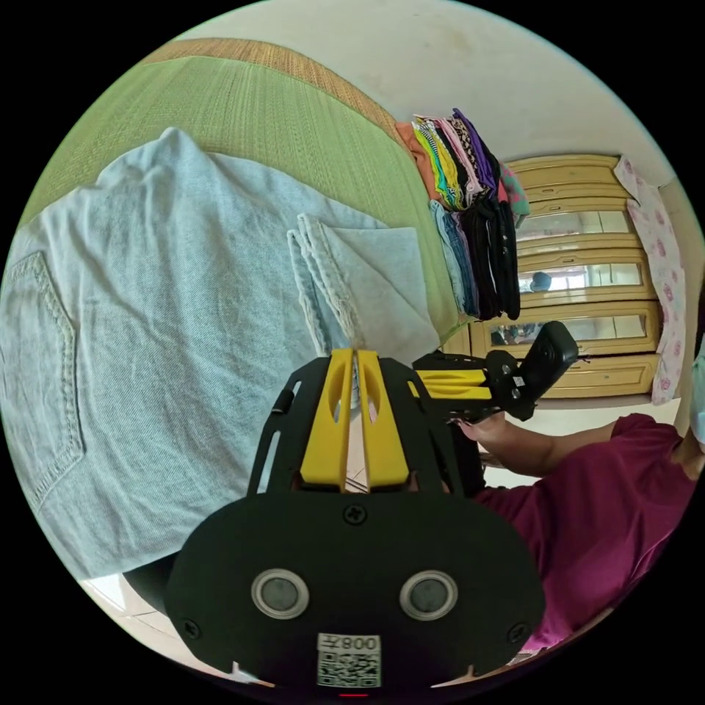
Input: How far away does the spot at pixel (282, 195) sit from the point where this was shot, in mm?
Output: 276 mm.
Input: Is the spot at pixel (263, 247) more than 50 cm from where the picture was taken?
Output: No.
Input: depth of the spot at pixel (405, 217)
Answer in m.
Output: 0.643 m.
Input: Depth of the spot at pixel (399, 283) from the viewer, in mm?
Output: 539 mm.
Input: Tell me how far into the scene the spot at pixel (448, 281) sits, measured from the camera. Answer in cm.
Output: 94.5 cm.
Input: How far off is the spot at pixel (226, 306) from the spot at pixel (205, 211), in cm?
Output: 13.7 cm.
